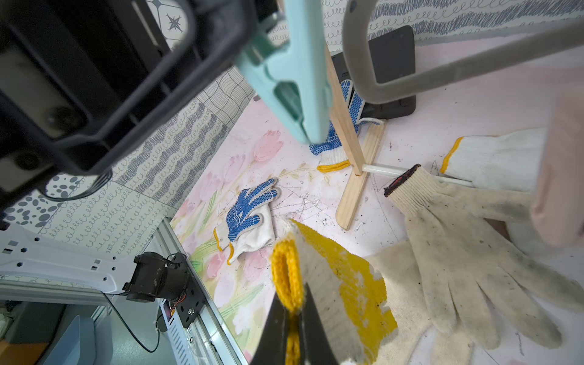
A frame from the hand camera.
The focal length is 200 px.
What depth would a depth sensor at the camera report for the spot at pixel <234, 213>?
539 millimeters
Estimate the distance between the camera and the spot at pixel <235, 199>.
579 millimeters
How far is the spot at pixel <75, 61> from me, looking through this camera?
61 millimeters
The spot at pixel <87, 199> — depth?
592 millimeters
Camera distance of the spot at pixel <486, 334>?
217 millimeters
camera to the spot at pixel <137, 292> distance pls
411 millimeters
